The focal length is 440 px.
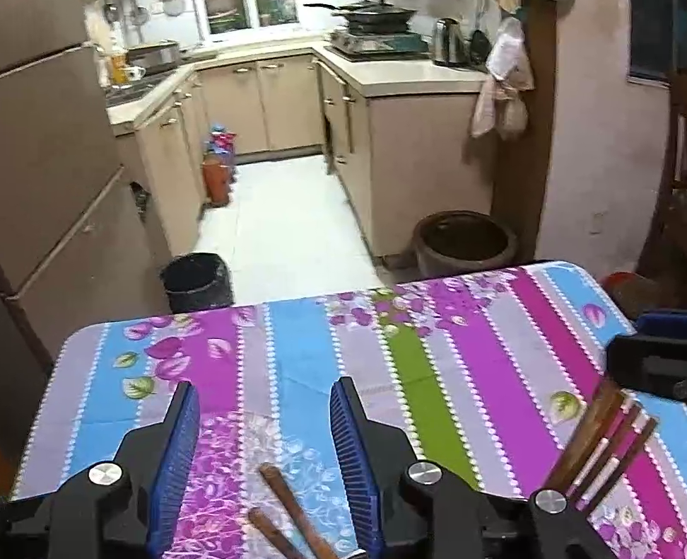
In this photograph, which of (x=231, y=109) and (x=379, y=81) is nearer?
(x=379, y=81)

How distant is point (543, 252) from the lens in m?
1.54

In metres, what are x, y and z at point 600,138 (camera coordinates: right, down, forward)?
(0.942, -0.485, 1.304)

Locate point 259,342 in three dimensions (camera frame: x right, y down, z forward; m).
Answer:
(-0.102, 0.077, 0.521)

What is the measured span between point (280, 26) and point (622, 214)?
2698 millimetres

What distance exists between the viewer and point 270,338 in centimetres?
52.5

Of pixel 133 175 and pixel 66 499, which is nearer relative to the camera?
pixel 66 499

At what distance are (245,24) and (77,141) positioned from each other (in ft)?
8.79

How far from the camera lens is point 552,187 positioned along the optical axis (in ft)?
4.52

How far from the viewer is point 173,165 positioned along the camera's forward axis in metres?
1.77

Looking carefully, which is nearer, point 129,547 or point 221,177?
point 129,547

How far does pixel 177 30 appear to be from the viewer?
264.3 centimetres

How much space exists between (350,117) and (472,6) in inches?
28.88

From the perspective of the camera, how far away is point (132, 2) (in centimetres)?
241.3

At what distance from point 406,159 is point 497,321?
3.735 feet

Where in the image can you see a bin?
(198, 283)

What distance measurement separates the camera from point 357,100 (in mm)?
1547

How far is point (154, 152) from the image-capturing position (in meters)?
1.51

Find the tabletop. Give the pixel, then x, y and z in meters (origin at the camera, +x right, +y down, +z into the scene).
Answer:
(442, 361), at (0.115, 0.092, 0.487)
